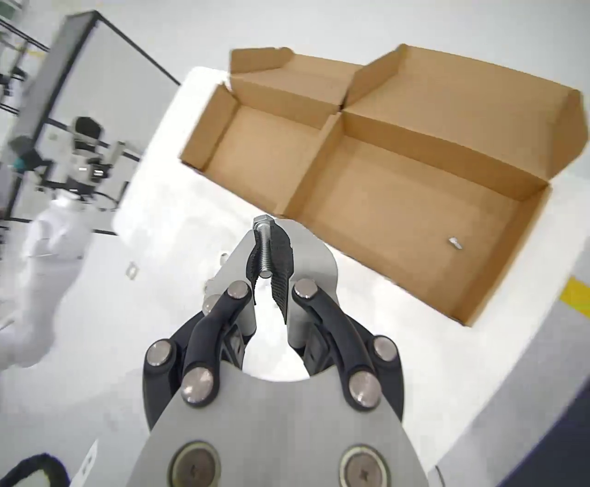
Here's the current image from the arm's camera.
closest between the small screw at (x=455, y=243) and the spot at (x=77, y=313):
The small screw at (x=455, y=243)
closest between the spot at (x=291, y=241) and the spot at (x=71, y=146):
The spot at (x=291, y=241)
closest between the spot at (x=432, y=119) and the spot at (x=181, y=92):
The spot at (x=432, y=119)
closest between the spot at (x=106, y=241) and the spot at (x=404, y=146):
The spot at (x=404, y=146)
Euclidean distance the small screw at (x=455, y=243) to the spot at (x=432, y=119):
20 cm
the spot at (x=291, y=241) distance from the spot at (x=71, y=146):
55 cm
